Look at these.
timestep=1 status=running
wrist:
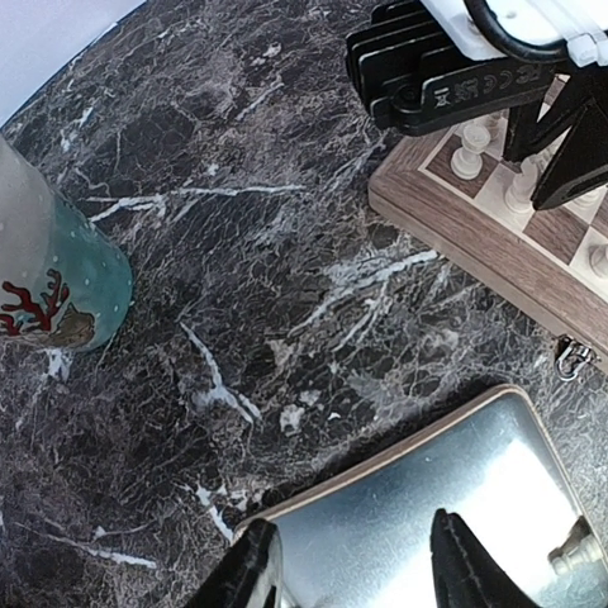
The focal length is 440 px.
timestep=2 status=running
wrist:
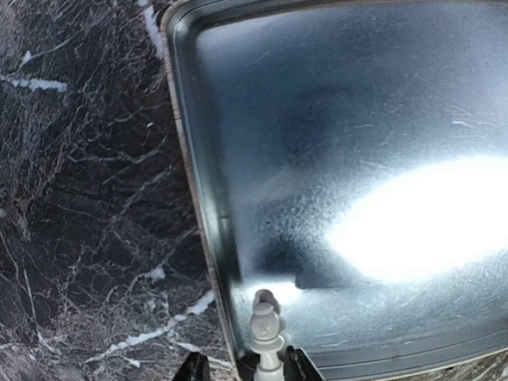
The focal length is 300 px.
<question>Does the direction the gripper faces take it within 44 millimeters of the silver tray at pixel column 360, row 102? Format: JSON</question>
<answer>{"value": false}</answer>
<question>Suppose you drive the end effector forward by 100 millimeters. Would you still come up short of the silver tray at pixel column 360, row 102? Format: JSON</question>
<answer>{"value": false}</answer>
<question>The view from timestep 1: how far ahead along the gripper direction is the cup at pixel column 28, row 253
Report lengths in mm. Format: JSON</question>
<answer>{"value_mm": 77}</answer>
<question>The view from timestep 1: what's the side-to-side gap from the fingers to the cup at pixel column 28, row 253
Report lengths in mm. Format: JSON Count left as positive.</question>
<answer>{"left_mm": 132}</answer>
